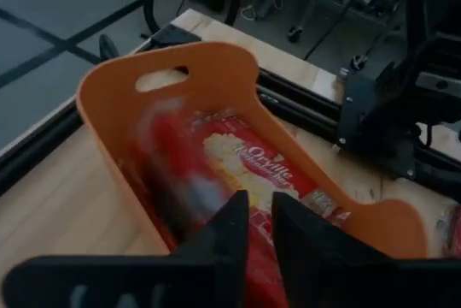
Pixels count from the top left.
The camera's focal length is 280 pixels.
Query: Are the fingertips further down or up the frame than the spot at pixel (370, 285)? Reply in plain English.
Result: The fingertips are further up in the frame.
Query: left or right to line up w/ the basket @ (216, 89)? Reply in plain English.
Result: Relative to the end effector, the basket @ (216, 89) falls on the left.
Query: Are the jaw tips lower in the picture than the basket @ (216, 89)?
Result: Yes.
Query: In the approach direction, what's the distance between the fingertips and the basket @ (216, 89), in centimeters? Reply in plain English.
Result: Depth-wise, along the approach, the basket @ (216, 89) lies in front of the fingers by 21.5 cm.
